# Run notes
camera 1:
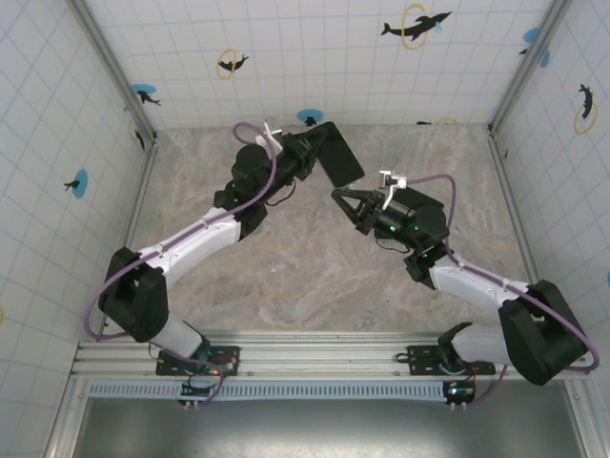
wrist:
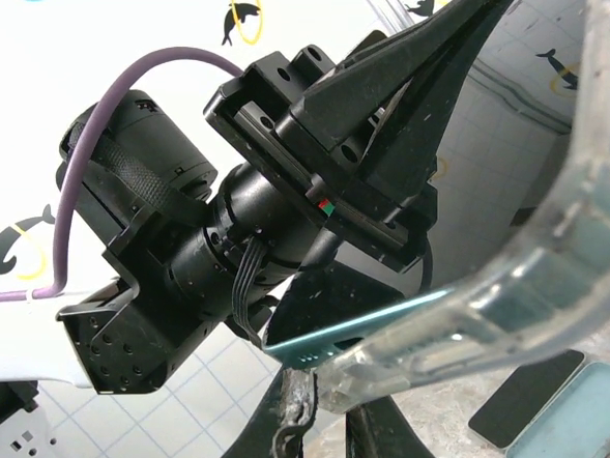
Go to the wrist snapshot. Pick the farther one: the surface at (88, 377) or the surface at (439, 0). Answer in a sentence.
From the camera's viewpoint, the farther of the surface at (88, 377) and the surface at (439, 0) is the surface at (439, 0).
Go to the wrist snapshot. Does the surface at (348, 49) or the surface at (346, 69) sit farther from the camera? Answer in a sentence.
Between the surface at (348, 49) and the surface at (346, 69), the more distant from the lens is the surface at (348, 49).
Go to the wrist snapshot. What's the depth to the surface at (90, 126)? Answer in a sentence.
Relative to the camera, the surface at (90, 126) sits at a depth of 185 millimetres.
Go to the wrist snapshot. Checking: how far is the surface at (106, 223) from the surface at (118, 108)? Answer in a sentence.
The direct distance between the surface at (106, 223) and the surface at (118, 108) works out to 58 millimetres.
